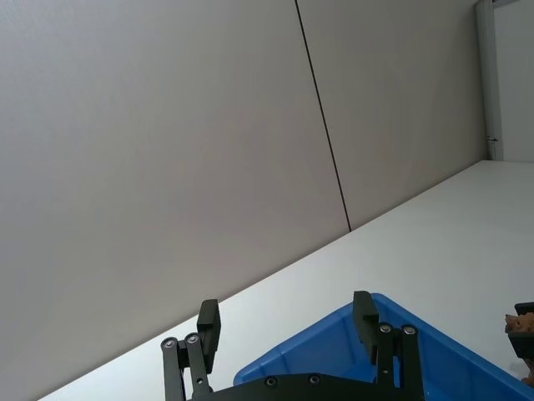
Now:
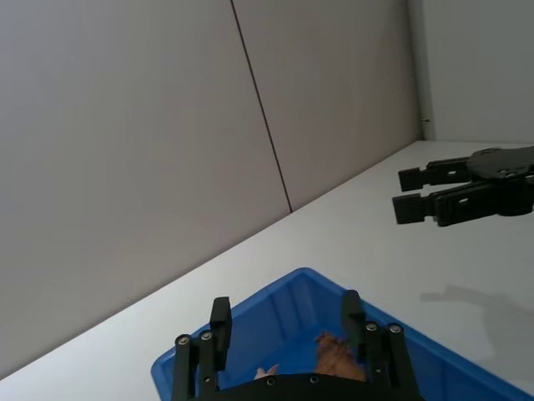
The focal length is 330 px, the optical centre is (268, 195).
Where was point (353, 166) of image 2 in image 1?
[414, 186]
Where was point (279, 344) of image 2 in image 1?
[349, 367]
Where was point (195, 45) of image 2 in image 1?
[267, 70]
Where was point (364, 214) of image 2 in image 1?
[428, 237]
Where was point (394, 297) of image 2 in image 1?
[466, 329]
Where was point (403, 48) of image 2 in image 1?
[470, 66]
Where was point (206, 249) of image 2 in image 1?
[267, 264]
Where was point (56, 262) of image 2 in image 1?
[136, 270]
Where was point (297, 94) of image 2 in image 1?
[360, 115]
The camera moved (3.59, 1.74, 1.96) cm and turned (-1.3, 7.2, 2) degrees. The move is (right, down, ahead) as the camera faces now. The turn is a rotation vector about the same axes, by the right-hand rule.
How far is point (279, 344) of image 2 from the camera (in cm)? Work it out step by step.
In image 1: (349, 367)
Lens distortion: small
Without the rotation = (349, 367) rotated by (1.3, -7.2, -2) degrees = (311, 352)
Shift in x = 311 - 279 = 32 px
Pixels from centre = 311 - 268 = 43 px
Depth = (focal length * move right - pixels from centre * move ahead) / shift = (330 * 3.59 - 43 * 1.96) / 32 = (1184.7 - 84.28) / 32 = 1100.42 / 32 = 34.4 cm
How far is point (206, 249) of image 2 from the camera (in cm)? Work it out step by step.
In image 1: (267, 264)
Lens distortion: small
Without the rotation = (267, 264) rotated by (1.3, -7.2, -2) degrees = (228, 257)
Shift in x = 228 - 206 = 22 px
Pixels from centre = 228 - 268 = -40 px
Depth = (focal length * move right - pixels from centre * move ahead) / shift = (330 * 3.59 - (-40) * 1.96) / 22 = (1184.7 - (-78.4)) / 22 = 1263.1 / 22 = 57.4 cm
